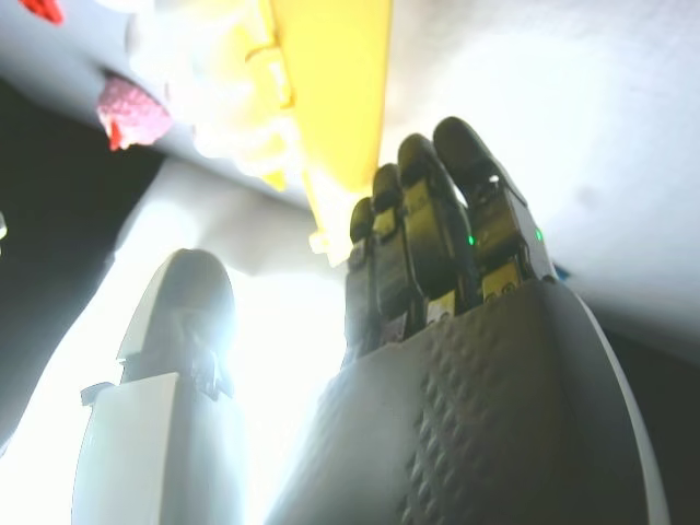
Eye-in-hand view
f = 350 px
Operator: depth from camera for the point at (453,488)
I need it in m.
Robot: 0.058 m
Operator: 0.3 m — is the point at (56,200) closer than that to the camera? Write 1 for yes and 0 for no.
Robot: 0
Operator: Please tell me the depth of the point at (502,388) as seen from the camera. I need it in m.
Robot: 0.060 m
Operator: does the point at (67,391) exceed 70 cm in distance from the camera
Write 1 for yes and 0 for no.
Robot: 0
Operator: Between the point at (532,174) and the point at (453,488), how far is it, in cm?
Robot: 20.0 cm
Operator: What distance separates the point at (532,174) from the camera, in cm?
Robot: 21.4 cm
